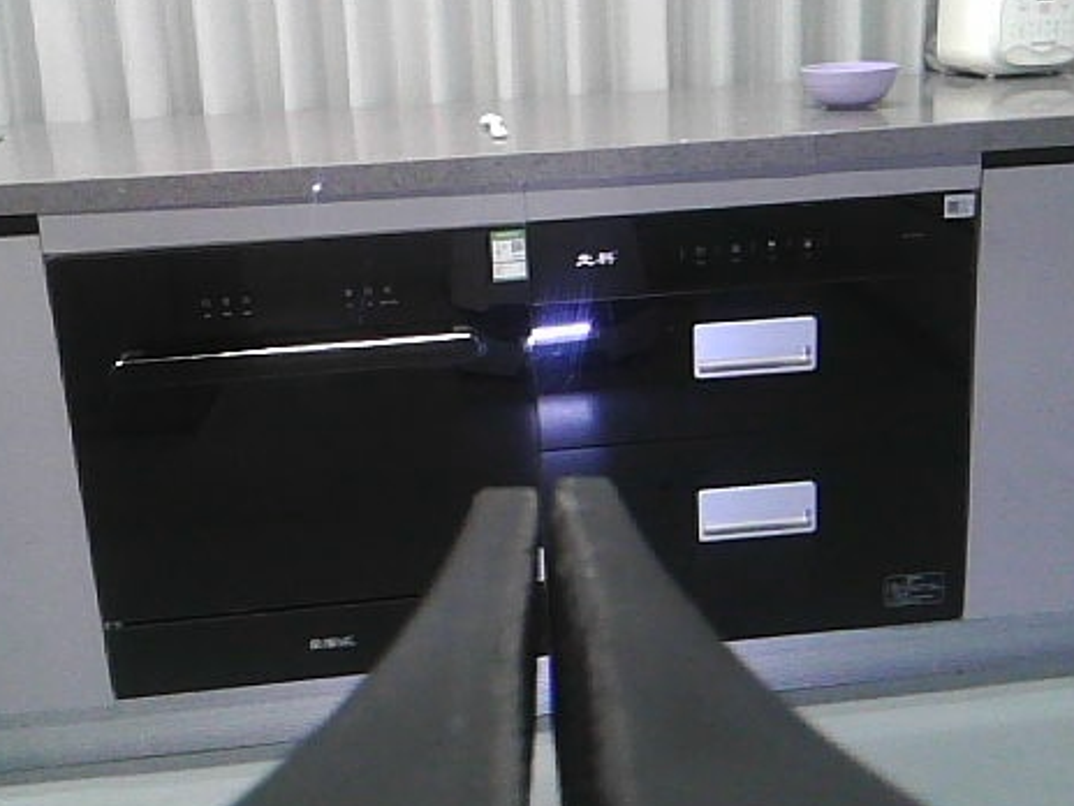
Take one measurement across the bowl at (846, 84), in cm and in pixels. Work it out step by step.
Physical span ≈ 11.7 cm
Opposite edges: (804, 84), (892, 84)
Span in pixels = 892 - 804 = 88 px
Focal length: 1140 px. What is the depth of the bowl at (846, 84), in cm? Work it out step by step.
Distance from the camera = focal length * physical span / span in pixels = 1140 * 11.7 / 88 = 151.6 cm
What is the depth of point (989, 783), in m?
1.519
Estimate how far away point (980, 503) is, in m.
1.614
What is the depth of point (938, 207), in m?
1.472
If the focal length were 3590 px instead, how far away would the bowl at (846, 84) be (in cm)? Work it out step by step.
Distance from the camera = focal length * physical span / span in pixels = 3590 * 11.7 / 88 = 477.3 cm
